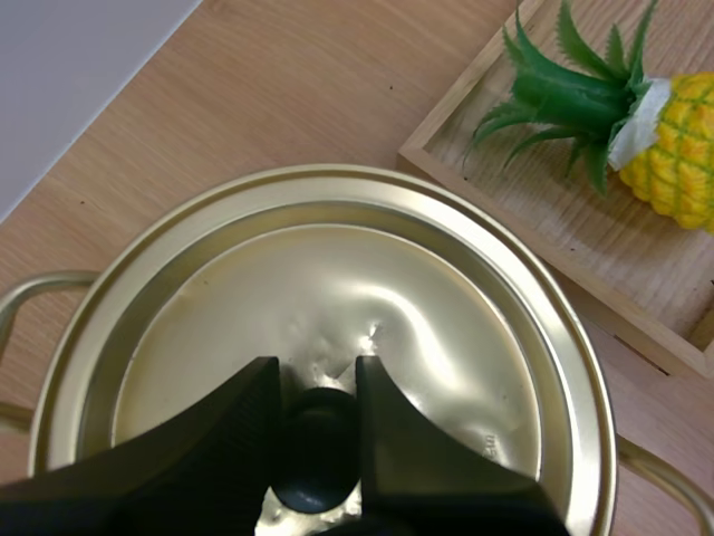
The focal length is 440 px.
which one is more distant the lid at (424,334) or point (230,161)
point (230,161)

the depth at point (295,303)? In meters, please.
about 0.141 m

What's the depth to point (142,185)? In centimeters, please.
about 22.4 cm

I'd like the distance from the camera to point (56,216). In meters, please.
about 0.224 m

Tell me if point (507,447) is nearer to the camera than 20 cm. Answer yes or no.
yes

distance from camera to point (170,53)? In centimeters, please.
about 23.5 cm

